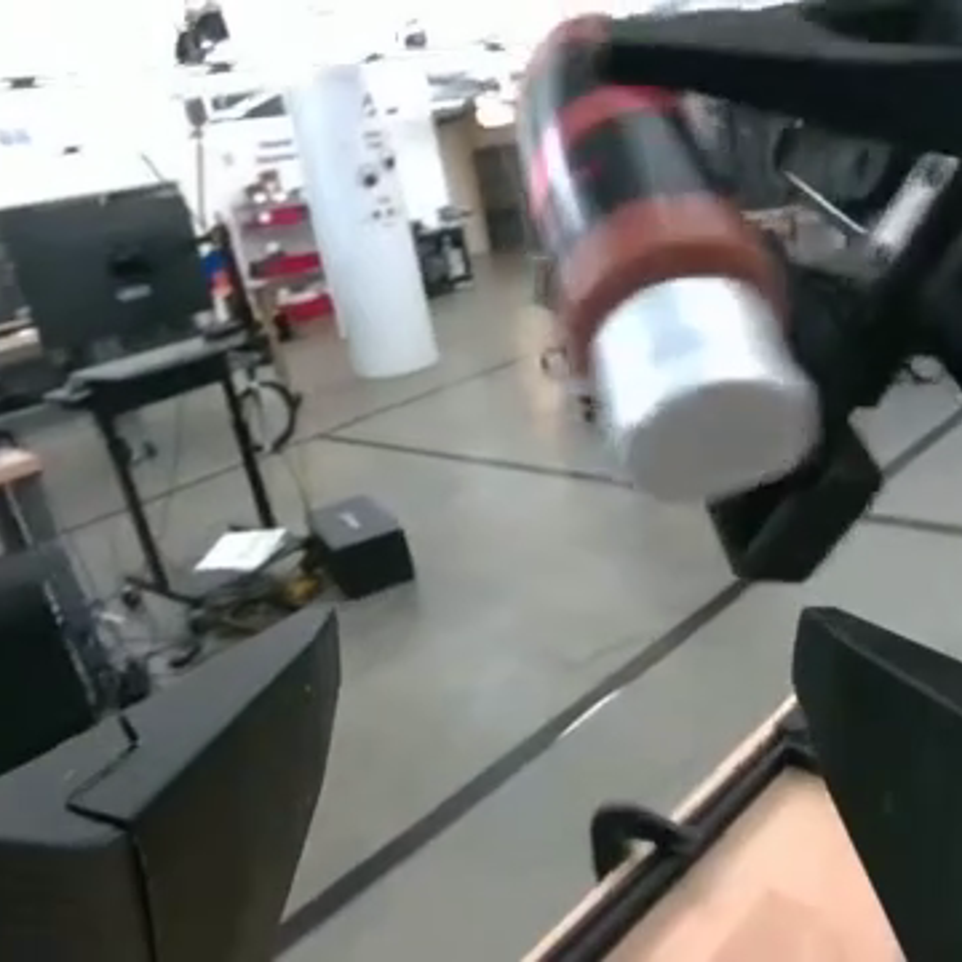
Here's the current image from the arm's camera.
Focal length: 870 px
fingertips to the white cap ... 0.038 metres
